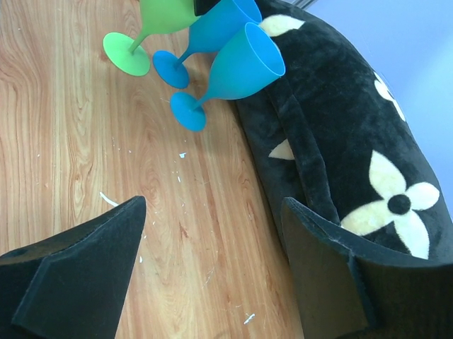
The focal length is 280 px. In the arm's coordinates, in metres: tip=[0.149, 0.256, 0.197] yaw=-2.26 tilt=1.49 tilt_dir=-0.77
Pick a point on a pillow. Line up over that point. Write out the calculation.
Pillow: pixel (334, 146)
Spot straight below the gripper: (78, 264)
Offset right in the image ~ 0.258 m
Offset up in the image ~ 0.192 m
Image right, in the arm's axes = (cos(yaw), sin(yaw)) = (cos(-2.26), sin(-2.26)) = (-0.636, -0.772)
Image up, in the arm's axes = (-sin(yaw), cos(yaw)) = (0.772, -0.636)
Move = offset right * image right + offset up * image up = 0.258 * (-0.636, -0.772) + 0.192 * (0.772, -0.636) = (-0.016, -0.321) m
Goal = tip + move = (0.149, 0.256) + (-0.016, -0.321) = (0.133, -0.065) m
Distance to move = sqrt((-0.016)**2 + (-0.321)**2) = 0.321 m
Already lined up (within 0.02 m)? 0.321 >= 0.02, so no
